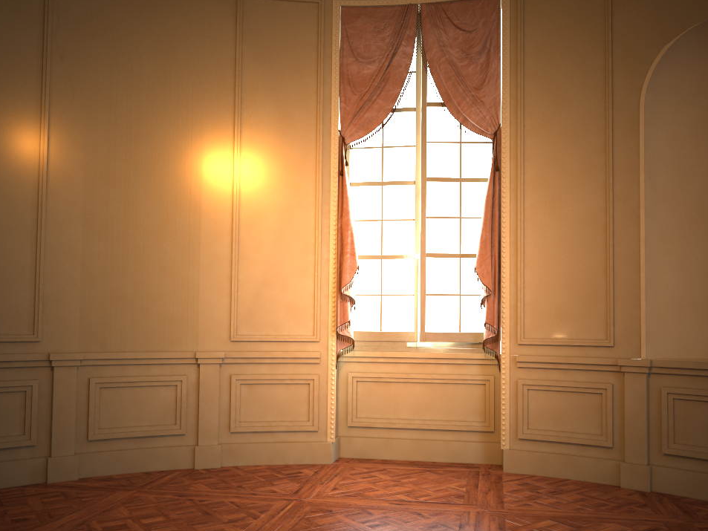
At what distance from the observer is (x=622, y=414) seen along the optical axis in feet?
14.8

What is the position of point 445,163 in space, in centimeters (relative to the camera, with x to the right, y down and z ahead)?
(75, -83, 541)

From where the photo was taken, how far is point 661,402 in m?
4.35

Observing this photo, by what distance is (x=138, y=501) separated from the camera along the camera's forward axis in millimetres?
4060

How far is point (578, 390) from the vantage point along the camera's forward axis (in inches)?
185

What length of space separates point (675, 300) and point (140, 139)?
13.5 feet

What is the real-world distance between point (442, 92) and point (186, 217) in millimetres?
2261

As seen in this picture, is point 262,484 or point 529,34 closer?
point 262,484

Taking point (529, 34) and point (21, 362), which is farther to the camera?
point (529, 34)

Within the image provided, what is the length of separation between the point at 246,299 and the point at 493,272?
1.95 m

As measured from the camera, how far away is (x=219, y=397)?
513 cm

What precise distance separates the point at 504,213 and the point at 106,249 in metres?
3.00

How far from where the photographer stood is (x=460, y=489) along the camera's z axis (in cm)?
438

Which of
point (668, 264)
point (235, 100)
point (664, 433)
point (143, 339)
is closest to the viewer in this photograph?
point (664, 433)

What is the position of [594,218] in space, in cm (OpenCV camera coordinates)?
(175, -34, 475)

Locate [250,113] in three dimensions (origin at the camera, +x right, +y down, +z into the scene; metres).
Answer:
(-0.82, -1.21, 5.37)

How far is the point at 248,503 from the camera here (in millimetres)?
4024

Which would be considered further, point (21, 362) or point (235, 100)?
point (235, 100)

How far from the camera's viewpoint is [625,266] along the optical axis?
15.1 feet

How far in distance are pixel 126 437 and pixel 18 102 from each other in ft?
8.11

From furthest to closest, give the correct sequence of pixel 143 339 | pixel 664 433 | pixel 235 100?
pixel 235 100, pixel 143 339, pixel 664 433

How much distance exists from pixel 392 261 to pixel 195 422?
2028 millimetres

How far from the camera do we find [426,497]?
416cm
